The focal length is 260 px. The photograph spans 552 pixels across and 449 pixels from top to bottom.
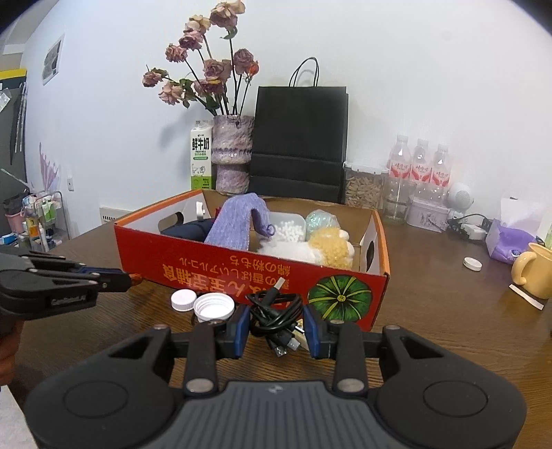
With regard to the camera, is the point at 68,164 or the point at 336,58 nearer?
the point at 336,58

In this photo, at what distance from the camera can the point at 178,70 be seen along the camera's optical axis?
0.742 meters

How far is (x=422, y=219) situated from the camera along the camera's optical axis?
0.560 metres

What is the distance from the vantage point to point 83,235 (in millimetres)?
427

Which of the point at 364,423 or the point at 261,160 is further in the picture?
the point at 261,160

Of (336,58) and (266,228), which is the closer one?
(266,228)

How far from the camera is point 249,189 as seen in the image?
71.0 cm

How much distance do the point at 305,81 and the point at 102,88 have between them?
3.430ft

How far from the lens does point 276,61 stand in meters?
0.635

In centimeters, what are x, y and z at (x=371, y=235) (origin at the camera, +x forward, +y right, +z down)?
(35.5, 13.6, -2.0)

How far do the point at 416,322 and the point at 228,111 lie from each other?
0.691m

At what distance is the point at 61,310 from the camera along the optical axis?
0.387 ft

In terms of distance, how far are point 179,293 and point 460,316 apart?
34.0 centimetres

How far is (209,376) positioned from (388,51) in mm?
821

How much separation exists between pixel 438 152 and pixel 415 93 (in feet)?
0.587

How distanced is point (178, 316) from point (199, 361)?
0.198 m

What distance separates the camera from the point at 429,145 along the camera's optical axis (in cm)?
58.8

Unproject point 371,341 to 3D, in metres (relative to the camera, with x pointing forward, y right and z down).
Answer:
(0.088, 0.036, 0.035)

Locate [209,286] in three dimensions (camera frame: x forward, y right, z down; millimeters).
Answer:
(264, -71, 39)

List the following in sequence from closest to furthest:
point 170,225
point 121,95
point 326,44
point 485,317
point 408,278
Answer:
1. point 485,317
2. point 408,278
3. point 170,225
4. point 326,44
5. point 121,95

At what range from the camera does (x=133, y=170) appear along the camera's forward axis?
0.988 m

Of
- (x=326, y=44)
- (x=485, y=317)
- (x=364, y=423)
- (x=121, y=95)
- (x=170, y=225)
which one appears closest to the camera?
(x=364, y=423)

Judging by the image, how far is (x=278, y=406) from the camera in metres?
0.049
